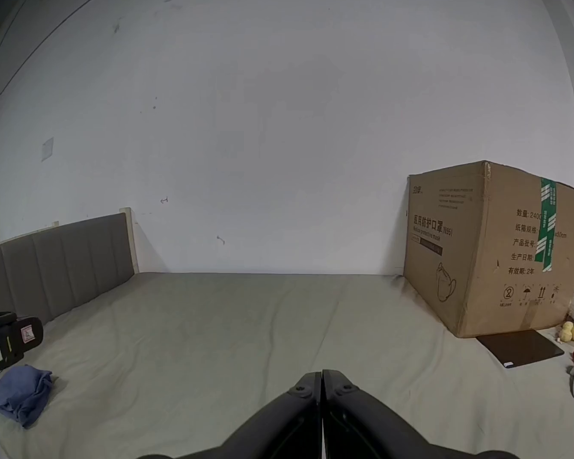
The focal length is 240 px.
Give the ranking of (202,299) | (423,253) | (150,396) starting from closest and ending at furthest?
1. (150,396)
2. (423,253)
3. (202,299)

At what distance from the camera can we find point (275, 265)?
1.196m

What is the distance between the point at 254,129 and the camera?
111.8 centimetres

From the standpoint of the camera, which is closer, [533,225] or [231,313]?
[533,225]

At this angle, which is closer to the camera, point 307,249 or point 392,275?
point 392,275

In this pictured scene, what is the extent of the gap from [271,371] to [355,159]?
92.9cm

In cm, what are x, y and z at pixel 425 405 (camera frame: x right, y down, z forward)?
(23.3, 30.2, 29.5)

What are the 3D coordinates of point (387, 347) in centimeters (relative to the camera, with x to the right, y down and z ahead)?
(23.4, 27.6, 49.3)

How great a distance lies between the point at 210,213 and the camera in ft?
3.993

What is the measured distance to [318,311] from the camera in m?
0.737

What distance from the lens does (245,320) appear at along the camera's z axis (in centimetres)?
73.9

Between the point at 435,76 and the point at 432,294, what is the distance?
1.041m

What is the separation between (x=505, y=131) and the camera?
0.867 metres

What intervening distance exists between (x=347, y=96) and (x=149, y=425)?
1323 millimetres

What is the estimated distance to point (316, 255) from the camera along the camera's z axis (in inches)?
45.38

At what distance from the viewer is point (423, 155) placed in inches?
39.08

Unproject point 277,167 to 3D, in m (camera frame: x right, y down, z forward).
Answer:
(-0.050, -0.292, 1.127)

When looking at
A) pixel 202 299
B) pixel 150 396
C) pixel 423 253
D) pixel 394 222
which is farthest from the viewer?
pixel 394 222

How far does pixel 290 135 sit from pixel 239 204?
0.404 m

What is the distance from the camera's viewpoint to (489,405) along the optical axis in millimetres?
240

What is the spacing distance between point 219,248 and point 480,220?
3.697 feet

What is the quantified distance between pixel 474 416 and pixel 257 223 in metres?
1.102

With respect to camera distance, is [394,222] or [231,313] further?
[394,222]
